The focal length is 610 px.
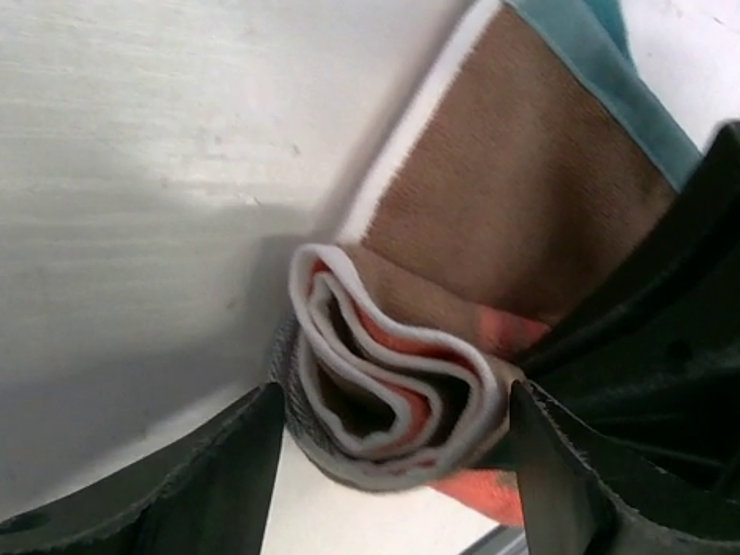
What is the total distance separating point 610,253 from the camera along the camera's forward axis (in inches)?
8.69

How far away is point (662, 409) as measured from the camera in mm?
154

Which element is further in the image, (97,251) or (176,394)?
(176,394)

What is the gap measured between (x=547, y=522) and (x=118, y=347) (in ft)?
0.305

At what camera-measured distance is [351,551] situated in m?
0.226

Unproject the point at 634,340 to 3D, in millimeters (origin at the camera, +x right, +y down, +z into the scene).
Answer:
(67, 16, 149)

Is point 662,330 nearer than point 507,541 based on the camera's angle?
Yes

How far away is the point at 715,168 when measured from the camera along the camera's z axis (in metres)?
0.138

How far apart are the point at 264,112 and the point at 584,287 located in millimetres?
141

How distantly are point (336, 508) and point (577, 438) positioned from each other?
0.128m

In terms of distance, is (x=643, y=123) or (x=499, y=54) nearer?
(x=499, y=54)

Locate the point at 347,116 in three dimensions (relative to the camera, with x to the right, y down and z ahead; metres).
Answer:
(-0.005, -0.039, 0.152)

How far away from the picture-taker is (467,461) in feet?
0.481

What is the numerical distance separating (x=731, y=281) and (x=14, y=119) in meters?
0.142

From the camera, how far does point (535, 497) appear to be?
0.113 meters

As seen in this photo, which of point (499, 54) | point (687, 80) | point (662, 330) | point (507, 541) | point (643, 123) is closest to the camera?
point (662, 330)

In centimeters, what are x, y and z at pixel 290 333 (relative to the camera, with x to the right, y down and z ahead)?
(-2.0, 1.4, 16.0)

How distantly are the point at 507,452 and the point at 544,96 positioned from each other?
0.357 ft

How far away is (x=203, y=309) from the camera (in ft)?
0.472

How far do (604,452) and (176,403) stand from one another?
0.098 m

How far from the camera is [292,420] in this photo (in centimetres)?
15.6

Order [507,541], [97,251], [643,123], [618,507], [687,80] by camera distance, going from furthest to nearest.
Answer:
[507,541] > [687,80] > [643,123] > [97,251] > [618,507]

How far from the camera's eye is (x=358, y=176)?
6.36 inches
